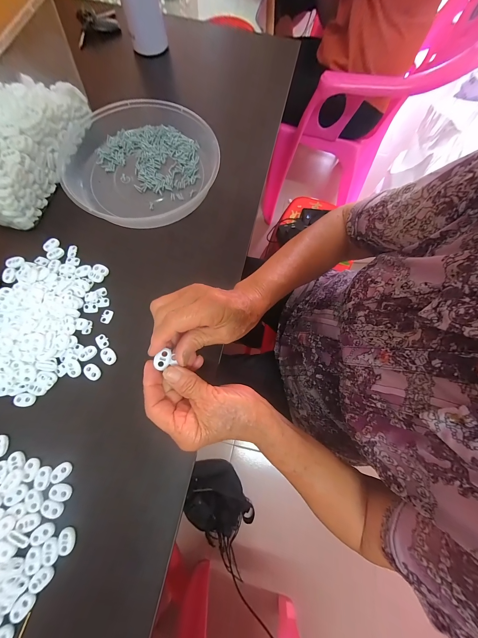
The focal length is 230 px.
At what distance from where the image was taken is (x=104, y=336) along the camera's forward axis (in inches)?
11.80

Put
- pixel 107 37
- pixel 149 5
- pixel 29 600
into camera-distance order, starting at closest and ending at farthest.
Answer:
pixel 29 600
pixel 149 5
pixel 107 37

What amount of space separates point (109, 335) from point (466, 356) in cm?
36.5

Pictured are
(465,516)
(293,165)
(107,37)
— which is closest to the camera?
(465,516)

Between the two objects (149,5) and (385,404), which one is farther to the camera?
(149,5)

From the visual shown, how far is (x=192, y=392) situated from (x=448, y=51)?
4.429ft

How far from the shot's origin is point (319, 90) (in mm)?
702

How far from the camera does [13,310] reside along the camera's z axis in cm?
28.8

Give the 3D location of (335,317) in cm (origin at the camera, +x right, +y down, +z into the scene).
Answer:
(13.9, -0.3, 33.0)

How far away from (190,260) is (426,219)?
296 millimetres

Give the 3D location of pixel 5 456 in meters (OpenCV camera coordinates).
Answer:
(-0.261, 0.153, 0.254)

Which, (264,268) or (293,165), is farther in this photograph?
(293,165)

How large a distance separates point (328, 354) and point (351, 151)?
1.051 meters

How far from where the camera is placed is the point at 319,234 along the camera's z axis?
0.987 feet

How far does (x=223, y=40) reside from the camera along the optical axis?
0.510 m

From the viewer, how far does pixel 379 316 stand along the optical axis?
0.240m

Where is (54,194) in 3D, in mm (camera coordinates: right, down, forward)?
(-292, -197, 360)

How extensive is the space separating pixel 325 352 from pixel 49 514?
368 millimetres

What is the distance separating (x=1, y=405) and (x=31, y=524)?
133 mm

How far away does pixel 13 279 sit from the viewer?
316 mm

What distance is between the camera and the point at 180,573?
0.821m

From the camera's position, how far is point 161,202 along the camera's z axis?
366mm

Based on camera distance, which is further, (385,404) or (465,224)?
(385,404)
